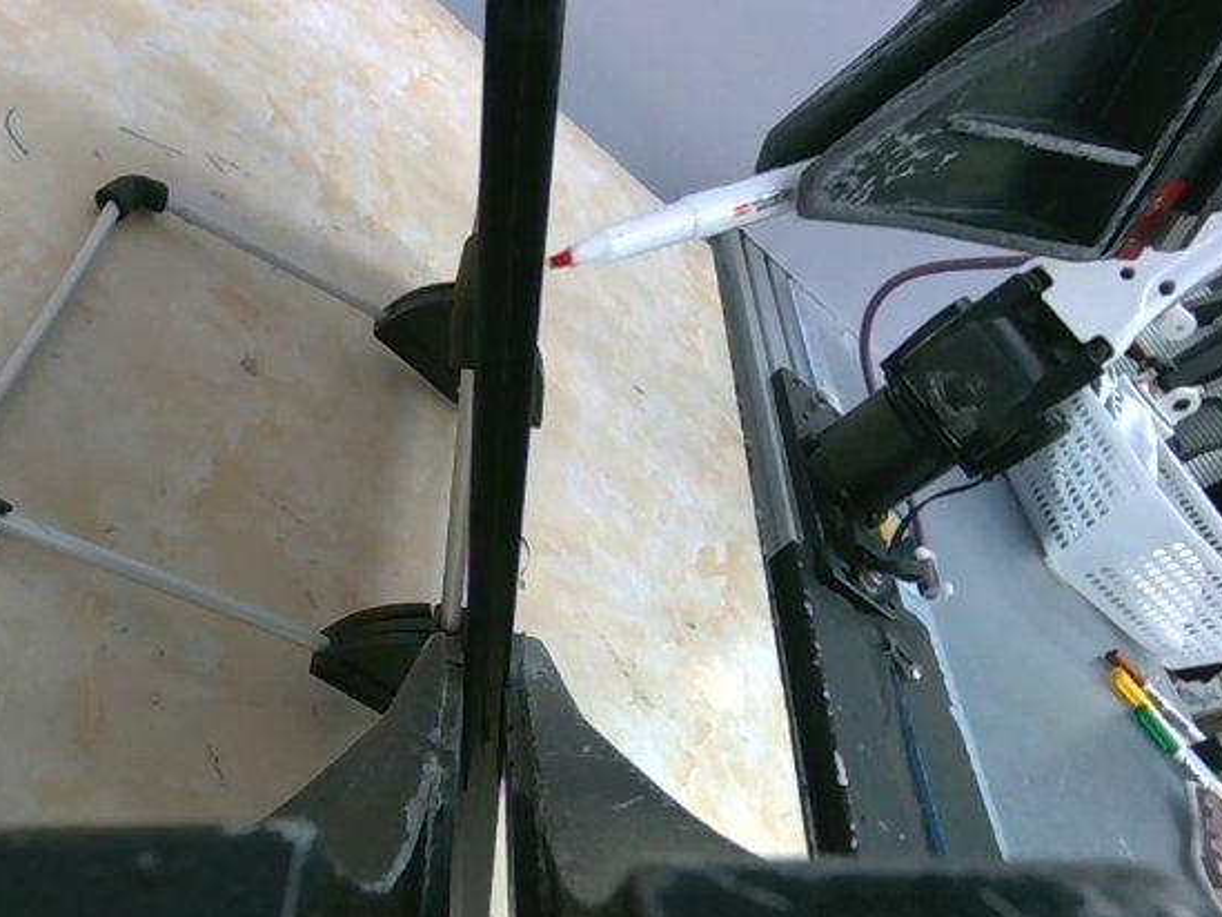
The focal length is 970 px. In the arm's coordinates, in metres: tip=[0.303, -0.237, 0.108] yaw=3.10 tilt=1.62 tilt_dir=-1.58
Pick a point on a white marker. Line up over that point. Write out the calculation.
White marker: pixel (722, 210)
Going straight down, the gripper lands at: (221, 884)
Gap right in the image ≈ 0.032 m
Gap up in the image ≈ 0.110 m
Image right, in the arm's axes = (cos(yaw), sin(yaw)) = (cos(3.10), sin(3.10)) = (-0.999, 0.042)
Image up, in the arm's axes = (-sin(yaw), cos(yaw)) = (-0.042, -0.999)
Move = gap right · image right + gap up · image up = 0.032 · (-0.999, 0.042) + 0.110 · (-0.042, -0.999) = (-0.037, -0.109) m
Goal = tip + move = (0.303, -0.237) + (-0.037, -0.109) = (0.266, -0.346) m
Length of the move = √((-0.037)² + (-0.109)²) = 0.115 m
Lined up already (within 0.02 m)? 0.115 ≥ 0.02, so no
